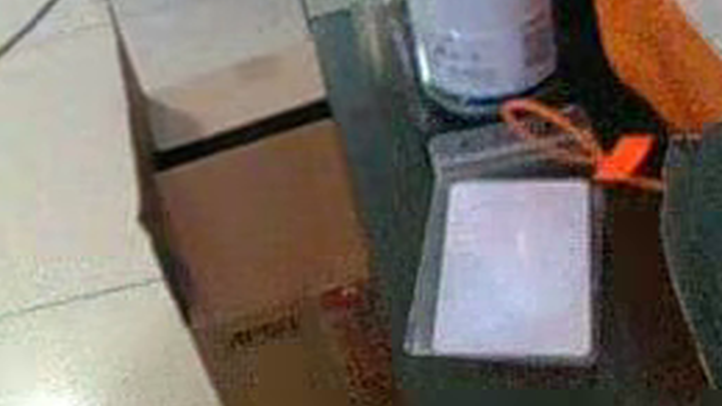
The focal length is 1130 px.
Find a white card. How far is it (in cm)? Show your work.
Location: (512, 301)
Endpoints: (442, 269), (590, 269)
Apparent span = 590 - 442 = 148 px
Actual span ≈ 5.2 cm
Depth = focal length * actual span / apparent span = 1130 * 5.2 / 148 = 39.7 cm
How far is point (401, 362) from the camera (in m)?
0.392
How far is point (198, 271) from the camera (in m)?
0.921
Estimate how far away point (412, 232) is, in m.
0.439
